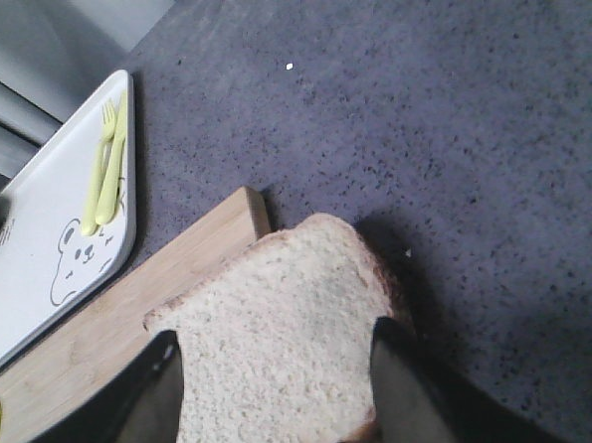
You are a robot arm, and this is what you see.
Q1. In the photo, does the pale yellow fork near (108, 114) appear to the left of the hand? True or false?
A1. true

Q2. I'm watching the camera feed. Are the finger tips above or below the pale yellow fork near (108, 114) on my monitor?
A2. The finger tips appear below the pale yellow fork near (108, 114) in the camera image.

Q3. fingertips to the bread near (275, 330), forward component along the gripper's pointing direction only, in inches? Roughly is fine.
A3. Roughly 3 inches ahead of the tips.

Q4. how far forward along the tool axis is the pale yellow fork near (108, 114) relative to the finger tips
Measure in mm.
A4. 409 millimetres from the fingertips.

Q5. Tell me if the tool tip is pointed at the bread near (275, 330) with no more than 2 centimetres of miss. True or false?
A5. false

